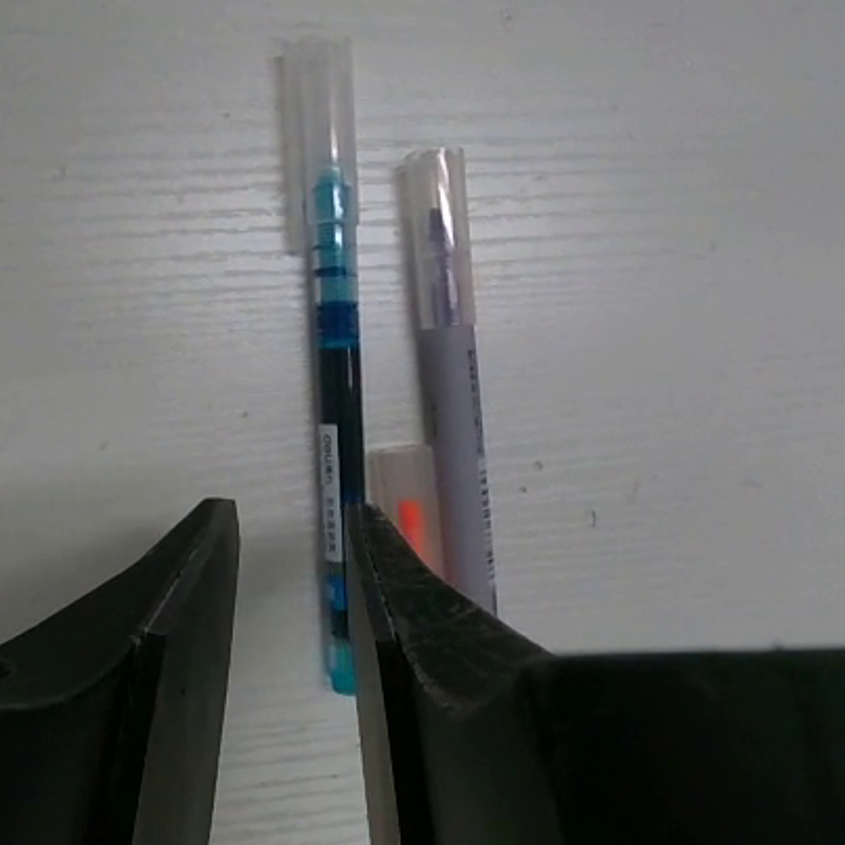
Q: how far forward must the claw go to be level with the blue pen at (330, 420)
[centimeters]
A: 3.1 cm
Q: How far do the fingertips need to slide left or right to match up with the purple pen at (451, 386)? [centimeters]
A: right by 3.5 cm
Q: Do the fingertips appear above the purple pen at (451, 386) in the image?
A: no
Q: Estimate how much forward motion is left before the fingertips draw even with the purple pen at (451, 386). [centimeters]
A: 3.8 cm
